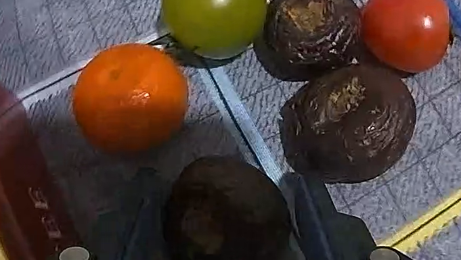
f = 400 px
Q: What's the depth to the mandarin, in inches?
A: ~4.7 inches
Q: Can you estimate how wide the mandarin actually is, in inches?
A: ~1.5 inches
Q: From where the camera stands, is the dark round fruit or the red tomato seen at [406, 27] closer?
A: the dark round fruit
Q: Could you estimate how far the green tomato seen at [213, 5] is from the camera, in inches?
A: ~5.0 inches
